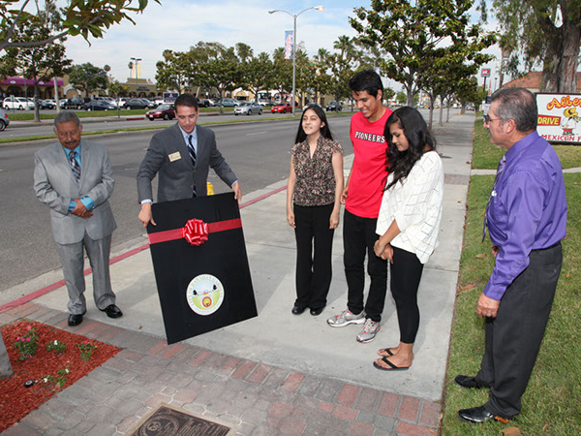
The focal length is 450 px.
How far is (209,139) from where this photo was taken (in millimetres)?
4031

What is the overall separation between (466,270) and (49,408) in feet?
13.9

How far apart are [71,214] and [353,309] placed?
2.59 metres

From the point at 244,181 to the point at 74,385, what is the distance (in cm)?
779

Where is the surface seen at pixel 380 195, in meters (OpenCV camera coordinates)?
(0.71, -0.18, 3.56)

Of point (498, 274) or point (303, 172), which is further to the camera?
point (303, 172)

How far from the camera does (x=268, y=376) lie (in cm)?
321

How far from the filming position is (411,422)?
2.74 meters

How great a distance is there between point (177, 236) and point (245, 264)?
0.68m

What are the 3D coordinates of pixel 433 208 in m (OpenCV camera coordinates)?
(0.95, -0.06, 2.98)

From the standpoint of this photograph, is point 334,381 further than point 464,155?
No

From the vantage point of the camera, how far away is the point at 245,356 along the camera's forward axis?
3478 mm

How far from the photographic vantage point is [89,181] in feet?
12.4

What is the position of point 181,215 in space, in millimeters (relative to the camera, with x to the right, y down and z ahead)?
(-888, -20, 3620)

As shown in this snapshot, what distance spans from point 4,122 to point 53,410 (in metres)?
25.3

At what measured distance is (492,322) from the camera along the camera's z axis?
9.39 ft

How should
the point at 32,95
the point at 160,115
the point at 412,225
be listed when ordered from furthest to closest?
the point at 32,95 → the point at 160,115 → the point at 412,225

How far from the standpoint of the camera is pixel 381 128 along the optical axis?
3446 millimetres

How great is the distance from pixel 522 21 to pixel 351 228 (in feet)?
69.6

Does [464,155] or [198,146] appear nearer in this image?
[198,146]

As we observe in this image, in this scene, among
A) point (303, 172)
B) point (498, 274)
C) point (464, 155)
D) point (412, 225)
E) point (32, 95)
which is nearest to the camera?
point (498, 274)

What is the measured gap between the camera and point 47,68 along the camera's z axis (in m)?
26.2

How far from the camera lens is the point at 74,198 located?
12.2ft
